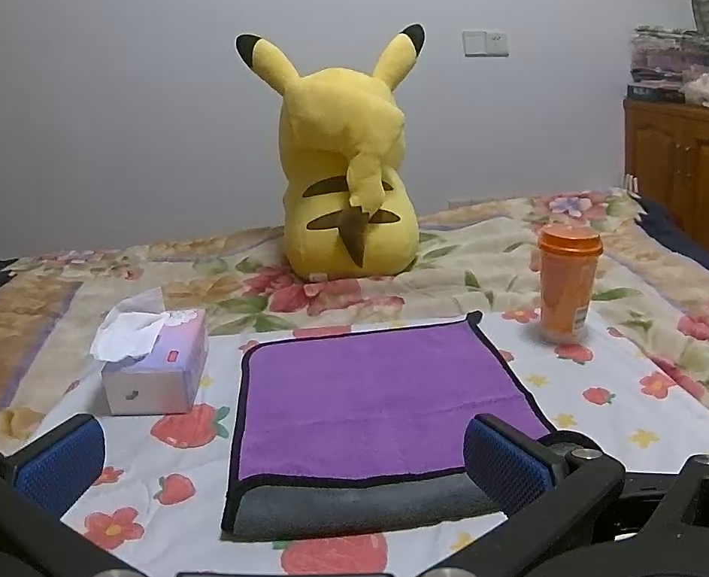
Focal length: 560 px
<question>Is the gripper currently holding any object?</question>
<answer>No, the gripper is open and is not holding anything.</answer>
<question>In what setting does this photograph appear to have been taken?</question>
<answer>A bedroom, on a bed</answer>
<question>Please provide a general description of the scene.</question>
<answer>A purple cloth with dark edging and a grey underside lies on a white, strawberry-patterned cover, with a tissue box to its left and an orange lidded cup to its right. Behind them, a yellow plush toy with black-tipped ears sits facing away on floral bedding. A plain wall with switches or sockets and a wooden cabinet are visible in the background.</answer>
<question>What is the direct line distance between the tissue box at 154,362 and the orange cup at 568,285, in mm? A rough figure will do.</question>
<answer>475</answer>
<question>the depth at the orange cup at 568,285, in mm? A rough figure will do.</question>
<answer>635</answer>
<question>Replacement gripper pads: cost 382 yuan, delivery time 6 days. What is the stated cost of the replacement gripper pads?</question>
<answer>382 yuan</answer>
